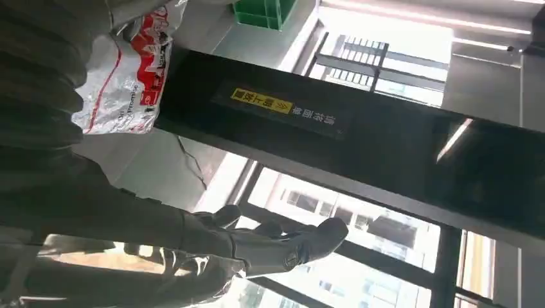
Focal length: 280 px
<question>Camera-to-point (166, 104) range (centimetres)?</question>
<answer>Approx. 43.3 cm</answer>
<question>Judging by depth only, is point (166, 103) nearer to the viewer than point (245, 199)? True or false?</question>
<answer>True</answer>
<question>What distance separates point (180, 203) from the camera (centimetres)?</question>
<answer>Approx. 70.6 cm</answer>
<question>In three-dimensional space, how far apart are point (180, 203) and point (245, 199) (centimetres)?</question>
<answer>Approx. 264.9 cm</answer>
